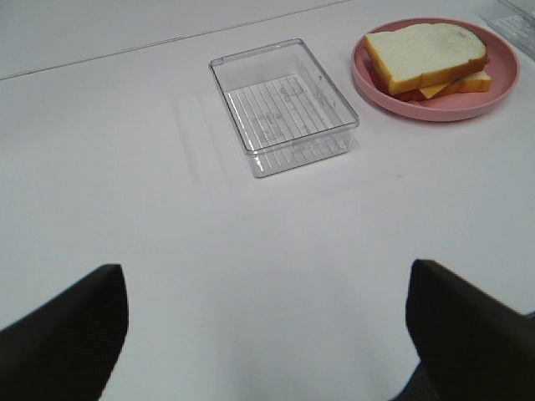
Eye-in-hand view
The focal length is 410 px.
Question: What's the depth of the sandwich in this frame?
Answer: 0.520 m.

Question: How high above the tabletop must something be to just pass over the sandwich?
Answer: 0.049 m.

